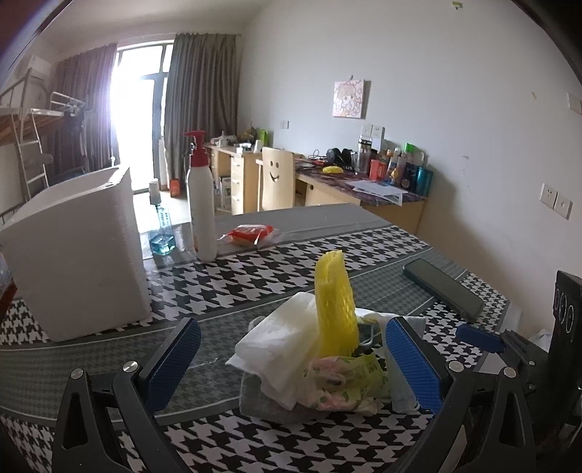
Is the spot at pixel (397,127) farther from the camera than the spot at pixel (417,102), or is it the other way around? the spot at pixel (397,127)
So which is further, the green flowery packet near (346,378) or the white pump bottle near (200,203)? the white pump bottle
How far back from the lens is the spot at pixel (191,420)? 0.135 metres
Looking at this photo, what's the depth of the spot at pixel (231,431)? 0.135 metres
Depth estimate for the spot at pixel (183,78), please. 2.362 metres
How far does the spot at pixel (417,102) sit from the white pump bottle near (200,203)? 1.282 metres
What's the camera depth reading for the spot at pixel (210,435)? 0.127 metres
